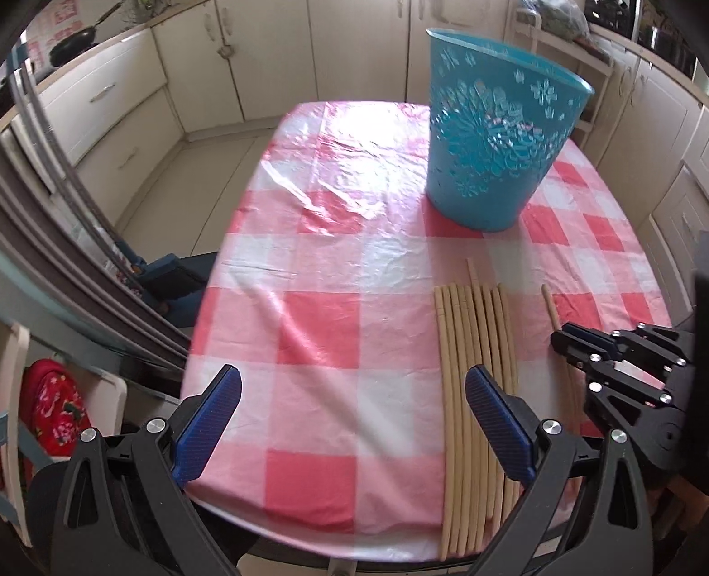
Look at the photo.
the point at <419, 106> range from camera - 362 mm
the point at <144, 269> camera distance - 479 mm
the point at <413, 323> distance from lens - 190 mm
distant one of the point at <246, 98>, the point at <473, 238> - the point at <246, 98>
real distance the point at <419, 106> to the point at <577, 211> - 279 mm
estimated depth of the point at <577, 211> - 252 mm
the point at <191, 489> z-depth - 127 mm
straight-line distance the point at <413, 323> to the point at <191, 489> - 199 mm
